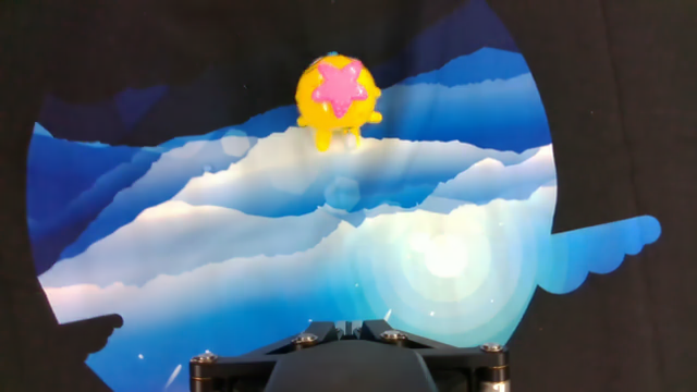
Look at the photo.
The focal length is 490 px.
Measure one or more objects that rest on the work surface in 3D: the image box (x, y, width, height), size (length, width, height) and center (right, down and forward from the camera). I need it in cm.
1. yellow toy with pink star: [295, 53, 87, 98], [4.9, 4.8, 5.5], [-0.8, -5.7, 31.2] cm

